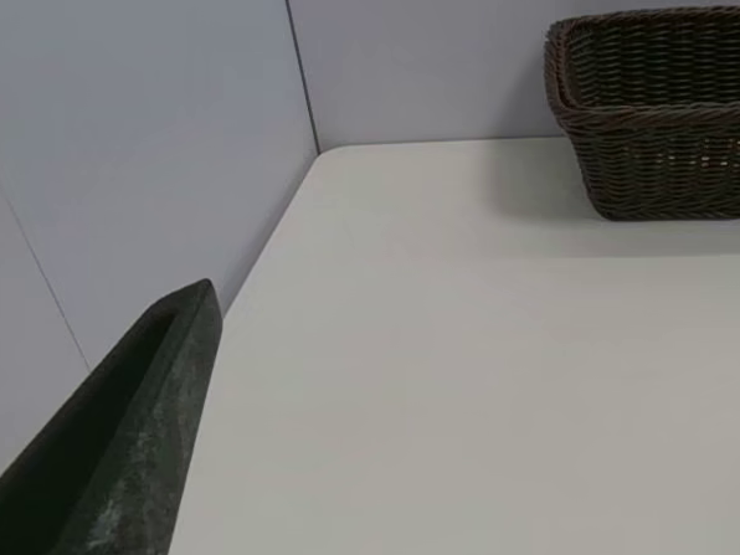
Compute the depth of the point at <652, 445> in camera coordinates. Give it in centimeters.
=> 39.4 centimeters
Distance from camera to the point at <452, 524>: does it exceed 80 centimeters? (Y/N)
=> N
I need to know which is nearer the camera, the point at <133, 538> or the point at <483, 18>.
=> the point at <133, 538>
